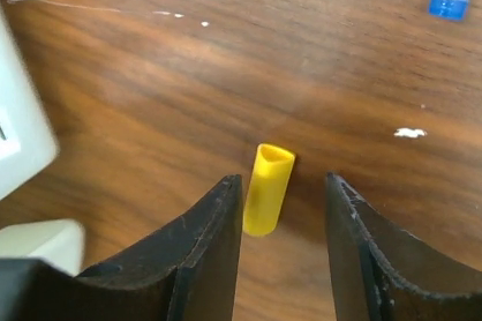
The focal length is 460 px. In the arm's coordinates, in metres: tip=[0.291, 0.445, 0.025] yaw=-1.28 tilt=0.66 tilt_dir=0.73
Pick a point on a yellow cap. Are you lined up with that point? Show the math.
Yellow cap: at (272, 164)
Where the gripper would land if it went straight down: (282, 184)
Gap right in the picture ≈ -0.002 m
Gap up in the picture ≈ 0.007 m
Picture right, in the arm's axes = (cos(yaw), sin(yaw)) = (cos(-1.28), sin(-1.28)) = (0.287, -0.958)
Picture up, in the arm's axes = (-sin(yaw), cos(yaw)) = (0.958, 0.287)
Move = gap right × picture right + gap up × picture up = -0.002 × (0.287, -0.958) + 0.007 × (0.958, 0.287) = (0.006, 0.004) m
Goal = tip + move = (0.291, 0.445) + (0.006, 0.004) = (0.297, 0.449) m
Distance to move = √(0.006² + 0.004²) = 0.007 m
Lined up (within 0.02 m)? 0.007 < 0.02, so yes
